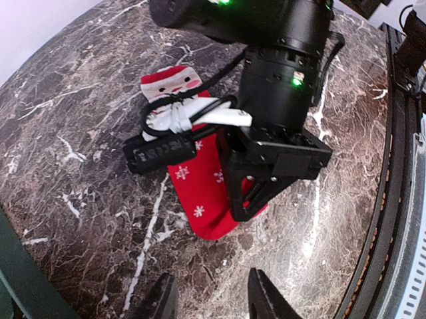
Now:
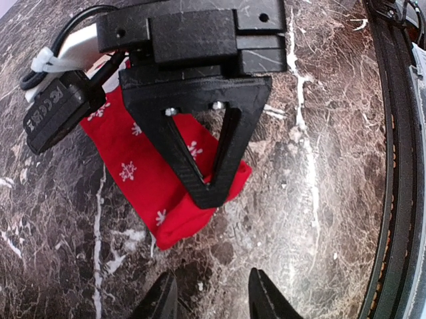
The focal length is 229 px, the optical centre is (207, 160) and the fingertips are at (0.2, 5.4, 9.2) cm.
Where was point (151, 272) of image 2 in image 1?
[191, 245]
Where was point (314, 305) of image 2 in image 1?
[302, 296]
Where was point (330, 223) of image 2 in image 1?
[323, 238]
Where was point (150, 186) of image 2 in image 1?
[196, 186]
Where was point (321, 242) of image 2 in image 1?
[315, 250]
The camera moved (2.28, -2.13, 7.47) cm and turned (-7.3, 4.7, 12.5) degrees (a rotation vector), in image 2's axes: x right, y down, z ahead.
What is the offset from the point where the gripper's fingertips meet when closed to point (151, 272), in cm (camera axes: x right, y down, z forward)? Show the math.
Match in image 1: (191, 245)
Lens distortion: too large to triangulate
Depth ≈ 15.0 cm
Right of the camera ≈ -4.1 cm
Down from the camera ≈ 8.2 cm
Offset = (right, down, depth) − fingertips = (-4.1, 8.2, 15.0) − (0.2, 5.4, 9.2) = (-4.3, 2.8, 5.8) cm
Would the fingertips close on that exact spot? no
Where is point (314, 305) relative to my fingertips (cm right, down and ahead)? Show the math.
Match in image 1: (302, 296)
Lens distortion: too large to triangulate
Depth ≈ 13.7 cm
Right of the camera ≈ 8.2 cm
Down from the camera ≈ 11.1 cm
Offset = (right, down, depth) − fingertips = (8.2, 11.1, 13.7) − (0.2, 5.4, 9.2) = (8.0, 5.7, 4.5) cm
Would the fingertips close on that exact spot? no
